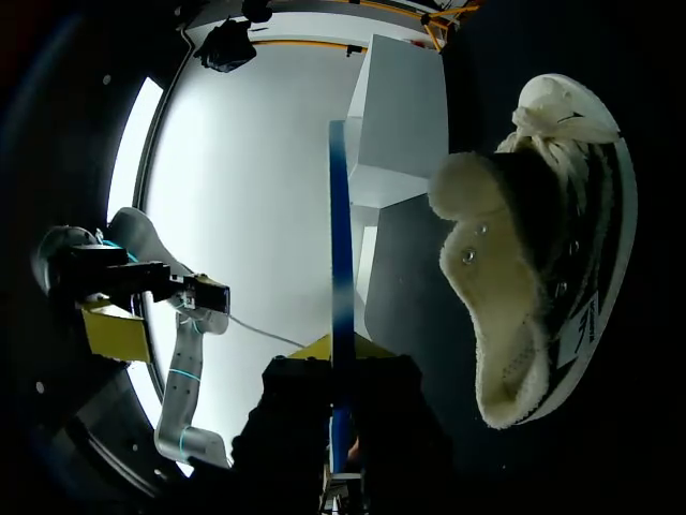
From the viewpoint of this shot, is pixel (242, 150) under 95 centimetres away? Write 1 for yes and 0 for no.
0
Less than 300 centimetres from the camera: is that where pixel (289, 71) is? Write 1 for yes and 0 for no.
1
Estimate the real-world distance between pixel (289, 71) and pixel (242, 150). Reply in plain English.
A straight line from pixel (289, 71) to pixel (242, 150) would be 75 centimetres long.
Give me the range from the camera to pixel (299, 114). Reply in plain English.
The camera sees pixel (299, 114) at a depth of 137 centimetres.
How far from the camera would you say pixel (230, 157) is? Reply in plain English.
Pixel (230, 157) sits 138 centimetres from the camera.
